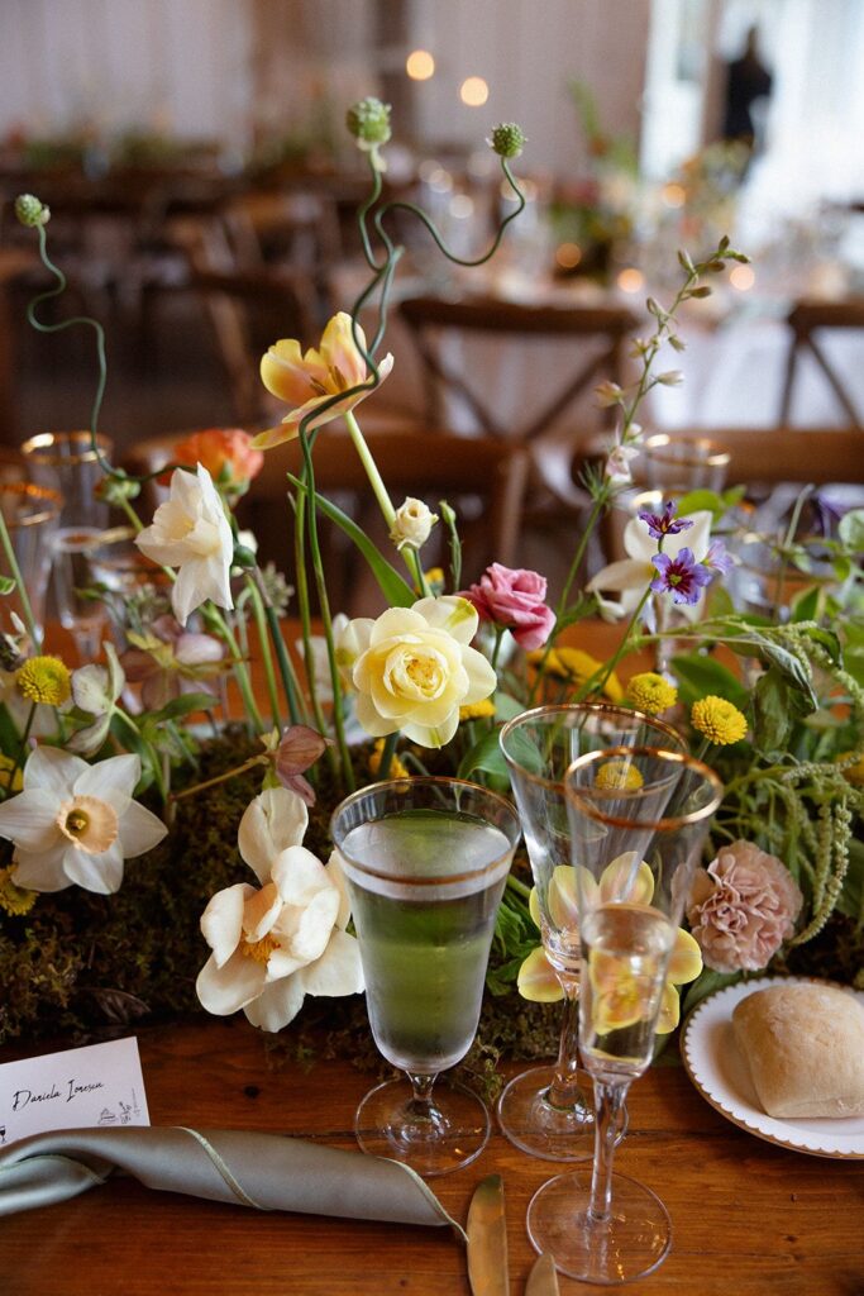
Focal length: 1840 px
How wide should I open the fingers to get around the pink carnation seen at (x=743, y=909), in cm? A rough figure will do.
6 centimeters
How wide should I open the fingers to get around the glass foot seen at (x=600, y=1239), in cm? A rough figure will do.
7 centimeters
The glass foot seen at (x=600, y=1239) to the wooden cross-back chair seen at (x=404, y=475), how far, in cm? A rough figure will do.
98 centimeters
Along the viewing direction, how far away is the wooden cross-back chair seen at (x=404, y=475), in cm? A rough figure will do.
171 centimeters
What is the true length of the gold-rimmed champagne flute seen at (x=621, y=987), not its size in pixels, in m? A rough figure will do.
0.23 meters
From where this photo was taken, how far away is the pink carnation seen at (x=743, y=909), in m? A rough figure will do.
0.93 meters
